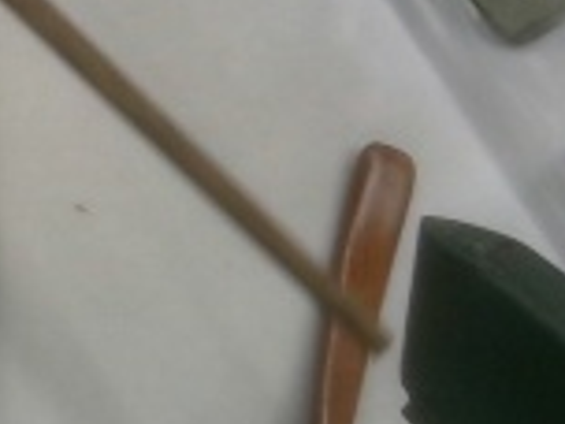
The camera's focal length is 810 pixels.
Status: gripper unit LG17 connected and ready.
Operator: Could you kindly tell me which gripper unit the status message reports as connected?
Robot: The connected gripper unit is LG17.
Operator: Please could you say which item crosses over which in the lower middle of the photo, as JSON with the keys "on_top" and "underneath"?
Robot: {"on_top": "thin brown stick", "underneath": "reddish-brown handle-like piece"}
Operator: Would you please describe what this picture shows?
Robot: A thin brown stick crosses a smooth reddish-brown handle-like piece on a pale surface, with a dark green object at the lower right and part of a greyish-green object at the top right.
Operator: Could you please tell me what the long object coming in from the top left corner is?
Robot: It is a thin, straight brown stick.
Operator: Which of pixel x=425, y=117 or pixel x=299, y=381 is the shorter distance from the camera?
Robot: Pixel x=299, y=381
Operator: Looking at this photo, what's the depth of pixel x=563, y=50? Roughly is fine.
Robot: 264 mm
Operator: Depth to pixel x=239, y=325, please. Roughly is fine.
Robot: 205 mm
Operator: Compute the depth of the point near x=340, y=384 in camera coordinates. Roughly is fine.
Robot: 203 mm
